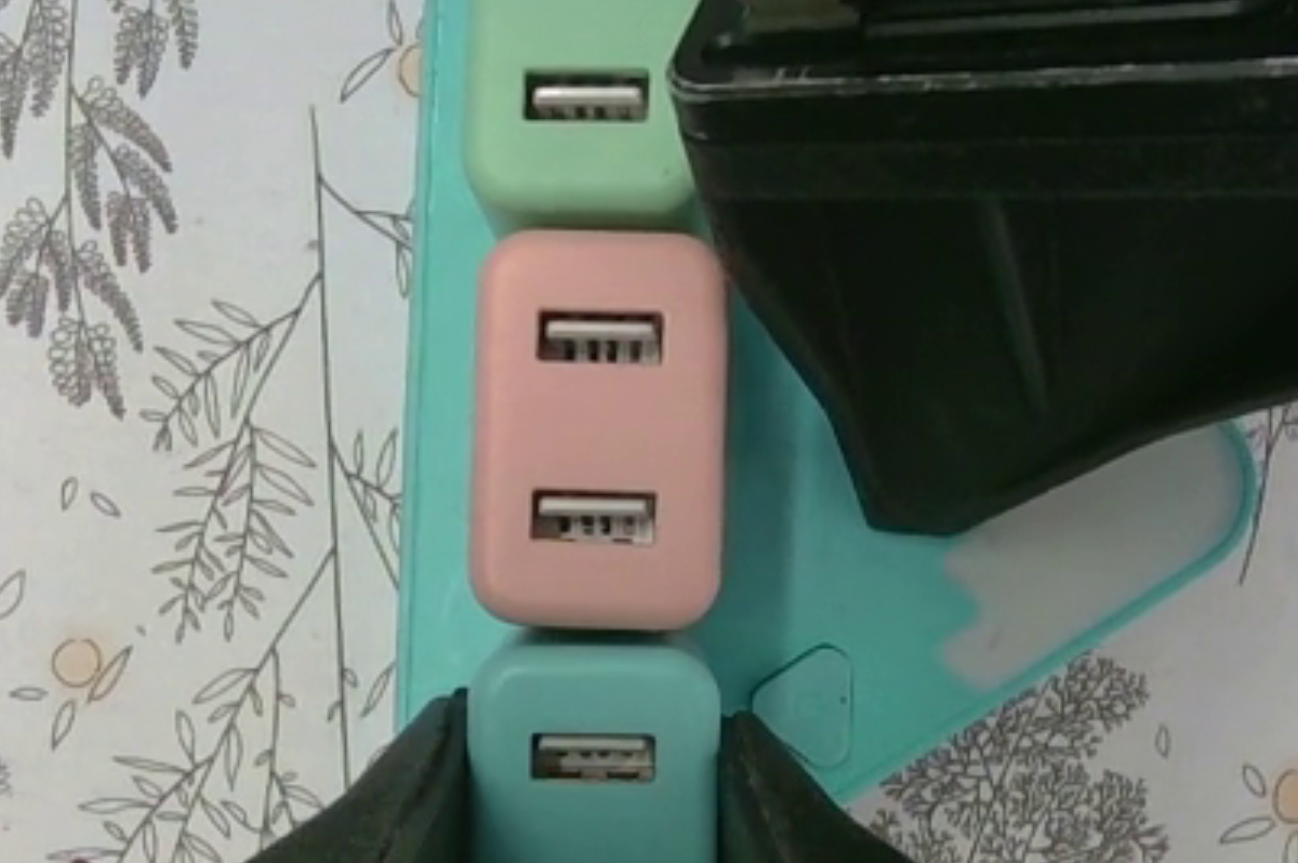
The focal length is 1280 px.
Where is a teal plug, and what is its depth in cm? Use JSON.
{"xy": [592, 838], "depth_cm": 12.7}
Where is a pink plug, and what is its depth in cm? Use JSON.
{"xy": [598, 433], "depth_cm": 12.6}
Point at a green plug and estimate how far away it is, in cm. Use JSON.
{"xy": [592, 27], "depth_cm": 12.8}
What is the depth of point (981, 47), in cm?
8.8
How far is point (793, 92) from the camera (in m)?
0.093
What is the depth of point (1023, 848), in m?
0.221
